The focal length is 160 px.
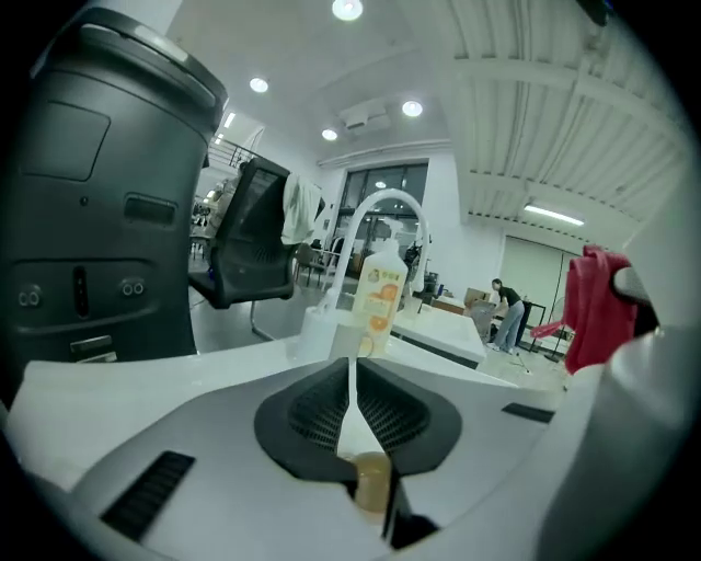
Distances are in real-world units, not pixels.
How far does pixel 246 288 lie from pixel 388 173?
6322mm

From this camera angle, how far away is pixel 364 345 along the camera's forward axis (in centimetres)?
35.6

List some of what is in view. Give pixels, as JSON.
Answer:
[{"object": "cloth", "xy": [597, 307]}]

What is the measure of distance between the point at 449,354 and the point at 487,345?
3615 mm

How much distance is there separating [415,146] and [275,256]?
19.045 feet

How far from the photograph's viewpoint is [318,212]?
87.9cm

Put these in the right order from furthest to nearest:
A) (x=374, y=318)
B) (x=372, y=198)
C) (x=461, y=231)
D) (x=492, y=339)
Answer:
(x=461, y=231) → (x=492, y=339) → (x=374, y=318) → (x=372, y=198)

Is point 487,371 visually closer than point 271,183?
No

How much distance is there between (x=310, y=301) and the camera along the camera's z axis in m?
2.494

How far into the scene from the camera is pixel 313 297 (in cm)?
278.9

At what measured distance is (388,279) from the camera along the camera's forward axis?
34.6 cm

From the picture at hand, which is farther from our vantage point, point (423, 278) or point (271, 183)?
point (271, 183)

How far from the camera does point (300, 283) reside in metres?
3.555

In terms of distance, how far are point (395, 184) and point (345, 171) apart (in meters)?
2.223

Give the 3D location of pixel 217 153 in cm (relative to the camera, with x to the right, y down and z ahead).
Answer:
(-378.5, -360.8, 330.6)

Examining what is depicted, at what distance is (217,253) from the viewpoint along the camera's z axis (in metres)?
0.575

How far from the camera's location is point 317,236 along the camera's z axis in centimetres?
628.9

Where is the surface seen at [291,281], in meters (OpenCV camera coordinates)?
(-0.342, 0.009, 0.954)
